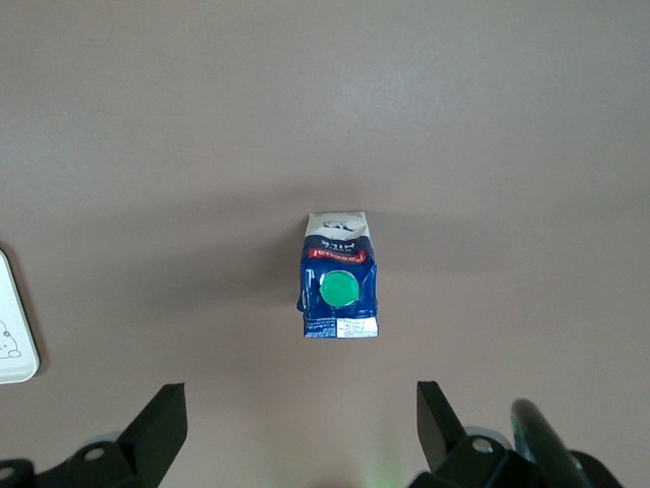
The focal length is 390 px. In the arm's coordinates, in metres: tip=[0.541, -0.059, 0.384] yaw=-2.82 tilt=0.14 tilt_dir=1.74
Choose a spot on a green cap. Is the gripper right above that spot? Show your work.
Green cap: at (339, 285)
Going straight down, the gripper lands at: (318, 252)
Gap right in the picture ≈ 0.021 m
Gap up in the picture ≈ -0.021 m
Picture right, in the arm's axes = (cos(yaw), sin(yaw)) = (cos(-2.82), sin(-2.82)) = (-0.949, -0.316)
Picture up, in the arm's axes = (-sin(yaw), cos(yaw)) = (0.316, -0.949)
Move = gap right × picture right + gap up × picture up = 0.021 × (-0.949, -0.316) + (-0.021) × (0.316, -0.949) = (-0.027, 0.013) m
Target = tip + move = (0.541, -0.059) + (-0.027, 0.013) = (0.514, -0.046) m
Length of the move = √((-0.027)² + 0.013²) = 0.030 m
Lined up (within 0.02 m)? 0.030 ≥ 0.02, so no
